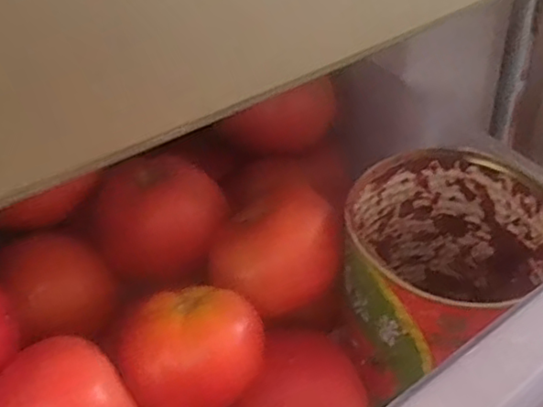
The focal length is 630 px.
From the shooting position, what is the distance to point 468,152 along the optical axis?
0.309 metres

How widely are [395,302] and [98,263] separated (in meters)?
0.152

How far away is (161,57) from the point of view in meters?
0.944

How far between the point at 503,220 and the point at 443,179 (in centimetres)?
3.7

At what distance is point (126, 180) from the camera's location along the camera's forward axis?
0.318m

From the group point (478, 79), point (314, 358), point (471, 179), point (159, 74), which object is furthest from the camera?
point (159, 74)

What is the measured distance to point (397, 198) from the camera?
1.077ft

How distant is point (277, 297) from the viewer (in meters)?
0.279

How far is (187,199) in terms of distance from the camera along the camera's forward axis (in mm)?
313

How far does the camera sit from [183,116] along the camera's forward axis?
3.239 feet

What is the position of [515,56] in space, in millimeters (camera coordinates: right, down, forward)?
(139, -84, 352)

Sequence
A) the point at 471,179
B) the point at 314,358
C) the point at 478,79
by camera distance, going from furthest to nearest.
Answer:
the point at 478,79
the point at 471,179
the point at 314,358

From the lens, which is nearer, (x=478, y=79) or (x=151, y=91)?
(x=478, y=79)

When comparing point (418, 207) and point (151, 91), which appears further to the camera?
point (151, 91)

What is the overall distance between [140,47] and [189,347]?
76.3 cm

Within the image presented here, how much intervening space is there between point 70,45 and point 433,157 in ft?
2.318

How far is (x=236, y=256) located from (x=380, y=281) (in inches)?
2.61

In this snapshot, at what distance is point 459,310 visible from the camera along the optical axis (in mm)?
239

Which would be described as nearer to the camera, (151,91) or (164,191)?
(164,191)

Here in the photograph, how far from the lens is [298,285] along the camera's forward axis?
11.02 inches

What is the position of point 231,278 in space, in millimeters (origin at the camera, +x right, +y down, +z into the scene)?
(-18, 33, 280)

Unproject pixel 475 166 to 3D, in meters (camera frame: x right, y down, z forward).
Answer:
(0.103, -0.018, 0.311)

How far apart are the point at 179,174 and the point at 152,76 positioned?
667 millimetres
